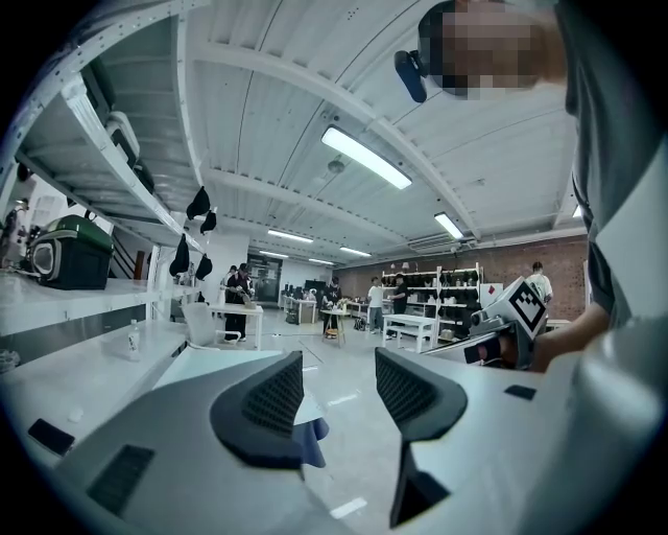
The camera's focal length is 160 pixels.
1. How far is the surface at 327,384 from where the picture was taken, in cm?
Looks like 175.2 centimeters.
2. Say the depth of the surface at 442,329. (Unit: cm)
Maybe 343.3 centimeters.
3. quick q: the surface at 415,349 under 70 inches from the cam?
No
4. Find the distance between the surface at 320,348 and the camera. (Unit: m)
The depth is 2.997 meters.
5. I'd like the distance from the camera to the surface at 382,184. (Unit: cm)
The surface at 382,184 sits about 231.1 centimeters away.
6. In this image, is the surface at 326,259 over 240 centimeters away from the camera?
Yes
